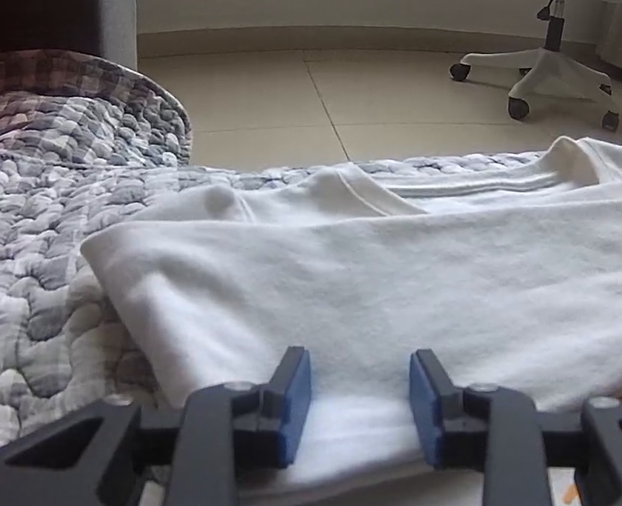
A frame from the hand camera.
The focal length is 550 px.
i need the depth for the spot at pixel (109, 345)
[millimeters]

Approximately 174 mm.

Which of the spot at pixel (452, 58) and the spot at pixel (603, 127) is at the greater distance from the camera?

The spot at pixel (452, 58) is the farther one.

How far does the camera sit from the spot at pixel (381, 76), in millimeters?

Somewhere near 1702 mm.

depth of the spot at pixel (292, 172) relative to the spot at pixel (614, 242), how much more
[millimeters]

Roughly 91 mm farther from the camera.

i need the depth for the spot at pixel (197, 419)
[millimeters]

Somewhere near 90 mm.

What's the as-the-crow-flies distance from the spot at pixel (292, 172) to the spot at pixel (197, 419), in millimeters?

~231 mm

